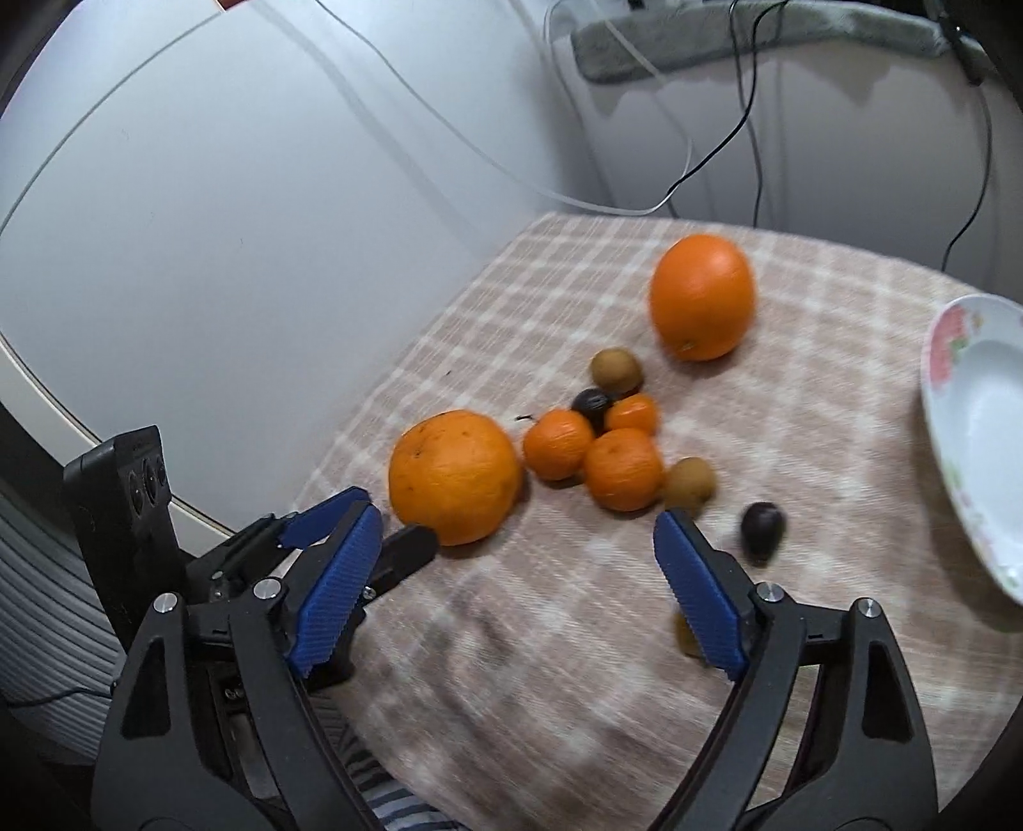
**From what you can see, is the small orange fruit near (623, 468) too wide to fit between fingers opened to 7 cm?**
no

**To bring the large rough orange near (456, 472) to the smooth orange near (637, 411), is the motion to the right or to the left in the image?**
right

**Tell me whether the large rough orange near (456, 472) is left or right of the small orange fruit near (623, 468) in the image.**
left

